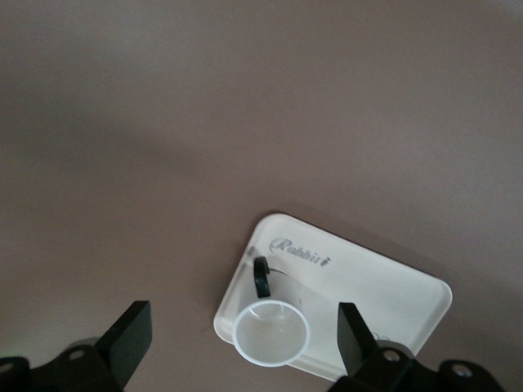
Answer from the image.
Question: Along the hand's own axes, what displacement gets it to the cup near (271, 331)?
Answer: About 0.8 inches right, 6.3 inches down and 11.4 inches forward.

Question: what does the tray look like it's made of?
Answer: probably plastic

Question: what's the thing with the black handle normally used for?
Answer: holding drinks

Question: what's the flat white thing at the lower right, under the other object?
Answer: a rectangular tray

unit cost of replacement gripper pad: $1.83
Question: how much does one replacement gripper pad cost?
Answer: One replacement gripper pad costs $1.83.

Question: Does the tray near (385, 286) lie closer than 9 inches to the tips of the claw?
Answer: Nope

